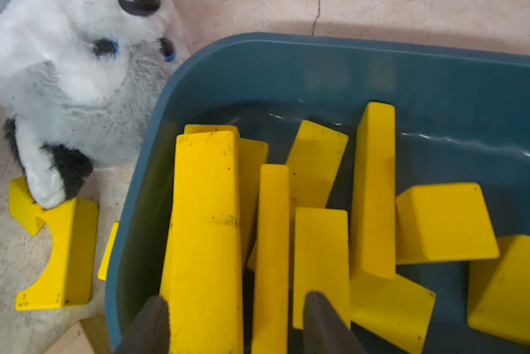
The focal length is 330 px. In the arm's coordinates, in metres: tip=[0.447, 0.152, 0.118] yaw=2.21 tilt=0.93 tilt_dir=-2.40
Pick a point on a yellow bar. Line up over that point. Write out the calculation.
Yellow bar: pixel (272, 283)
Going straight down, the gripper lands at: (248, 319)
Error right in the image ≈ 0.010 m
Error up in the image ≈ 0.014 m
Image right, in the arm's axes = (cos(yaw), sin(yaw)) = (cos(2.21), sin(2.21)) = (-0.597, 0.803)
Image up, in the arm's axes = (-sin(yaw), cos(yaw)) = (-0.803, -0.597)
Move = error right × image right + error up × image up = 0.010 × (-0.597, 0.803) + 0.014 × (-0.803, -0.597) = (-0.017, 0.000) m
Target = tip + move = (0.447, 0.152) + (-0.017, 0.000) = (0.430, 0.152) m
Distance to move = √((-0.017)² + 0.000²) = 0.017 m
Already lined up (within 0.02 m)? 0.017 < 0.02, so yes
